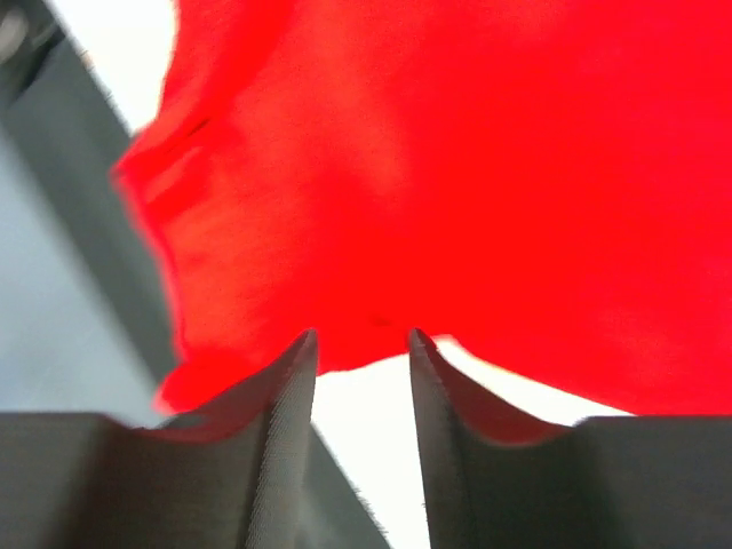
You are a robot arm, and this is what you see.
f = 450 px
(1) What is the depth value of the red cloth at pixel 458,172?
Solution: Around 8.0 in.
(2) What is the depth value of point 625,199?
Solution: Around 7.1 in.
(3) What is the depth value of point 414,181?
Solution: Around 8.4 in.
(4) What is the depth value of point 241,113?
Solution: Around 9.5 in.
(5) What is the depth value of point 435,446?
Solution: Around 3.5 in.
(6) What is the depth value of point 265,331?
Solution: Around 10.9 in.
